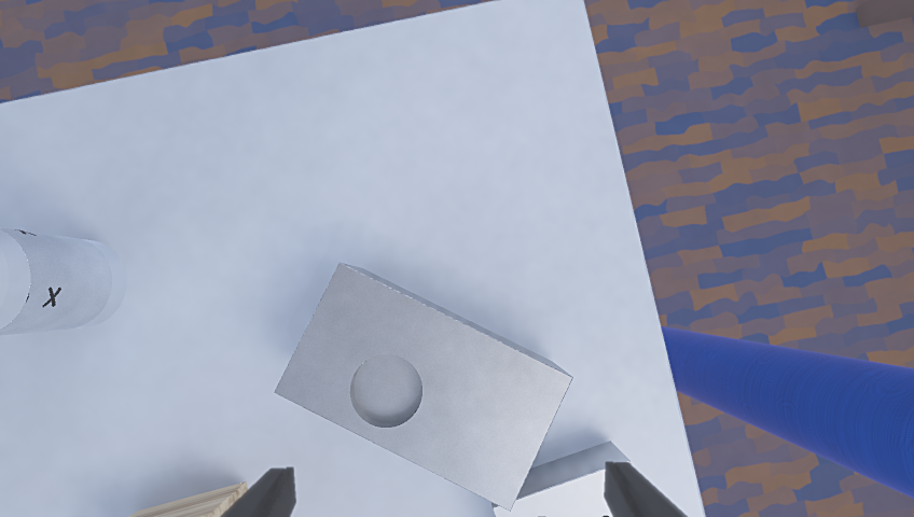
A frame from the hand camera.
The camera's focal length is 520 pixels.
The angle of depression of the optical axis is 86 degrees.
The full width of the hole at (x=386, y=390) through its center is 3.9 cm.
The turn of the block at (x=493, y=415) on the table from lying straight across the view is 26 degrees.
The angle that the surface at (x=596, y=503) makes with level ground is 0 degrees.
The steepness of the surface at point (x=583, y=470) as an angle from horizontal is 89 degrees.
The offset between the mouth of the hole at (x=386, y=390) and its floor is 1.0 cm.
